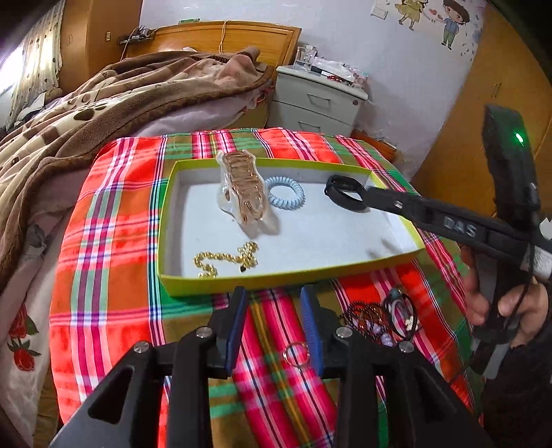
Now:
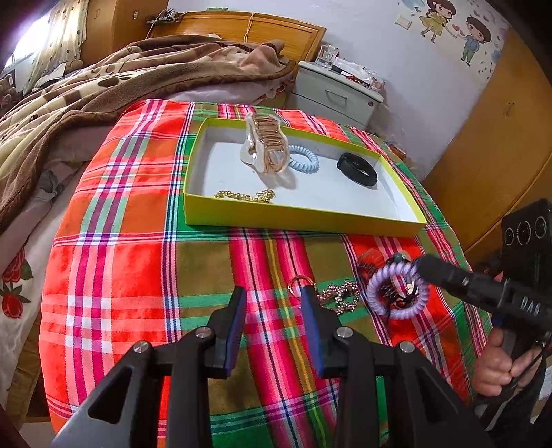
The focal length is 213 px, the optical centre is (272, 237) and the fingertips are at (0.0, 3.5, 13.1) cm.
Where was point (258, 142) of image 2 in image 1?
[232, 192]
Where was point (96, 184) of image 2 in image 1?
[76, 253]
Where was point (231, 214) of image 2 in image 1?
[211, 287]
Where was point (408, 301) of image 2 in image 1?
[407, 338]
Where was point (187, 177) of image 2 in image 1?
[163, 242]
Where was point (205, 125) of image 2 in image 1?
[176, 170]
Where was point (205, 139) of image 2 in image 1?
[179, 185]
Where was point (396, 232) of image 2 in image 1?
[393, 263]
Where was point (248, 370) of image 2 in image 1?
[248, 432]
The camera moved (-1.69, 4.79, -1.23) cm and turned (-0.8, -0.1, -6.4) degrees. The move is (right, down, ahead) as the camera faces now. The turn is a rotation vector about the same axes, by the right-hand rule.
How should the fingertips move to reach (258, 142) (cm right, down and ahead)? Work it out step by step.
Match in image 1: (232, 192)
Lens distortion: too large to triangulate
Estimated depth ~ 19.4 cm
Right of the camera ~ -1.4 cm
Down from the camera ~ -9.3 cm
From the fingertips = (right, down, depth) - fingertips = (-1.4, -9.3, 19.4) - (0.0, 3.5, 13.1) = (-1.4, -12.8, 6.3) cm
Between the fingers? no
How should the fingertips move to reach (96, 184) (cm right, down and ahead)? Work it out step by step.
Match in image 1: (76, 253)
Lens distortion: too large to triangulate
Estimated depth ~ 16.0 cm
Right of the camera ~ -18.5 cm
Down from the camera ~ -5.6 cm
From the fingertips = (right, down, depth) - fingertips = (-18.5, -5.6, 16.0) - (0.0, 3.5, 13.1) = (-18.5, -9.1, 2.9) cm
Between the fingers? no
